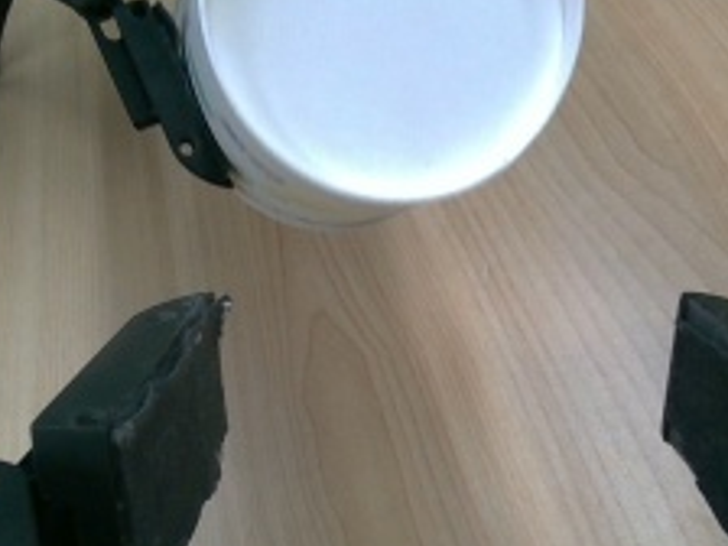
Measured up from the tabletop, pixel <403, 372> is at 0 inches.
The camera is 8 inches above the tabletop.
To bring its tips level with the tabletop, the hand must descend 4 inches.
